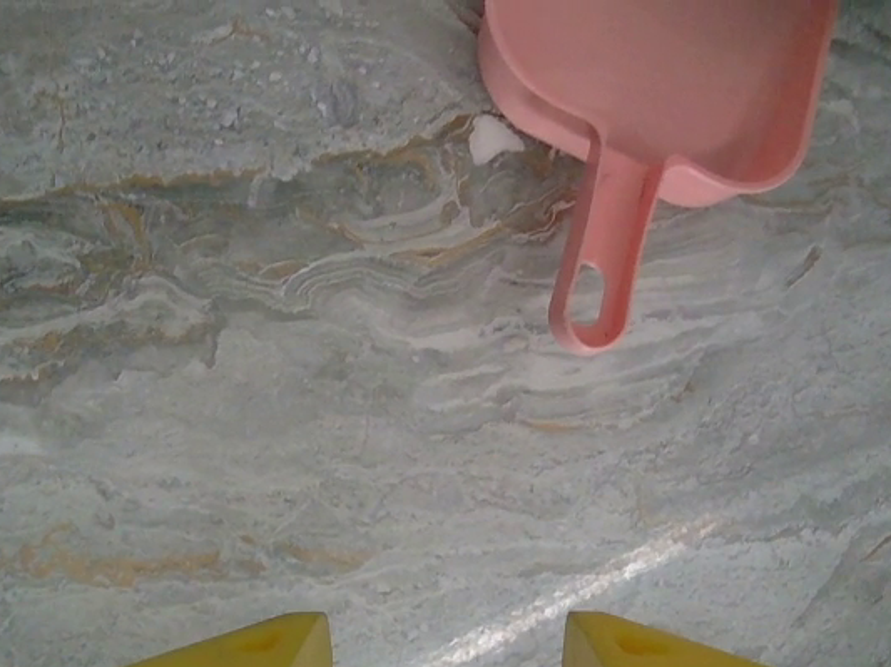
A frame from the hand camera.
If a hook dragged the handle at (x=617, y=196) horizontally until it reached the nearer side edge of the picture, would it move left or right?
right
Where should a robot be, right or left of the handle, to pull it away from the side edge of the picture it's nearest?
left
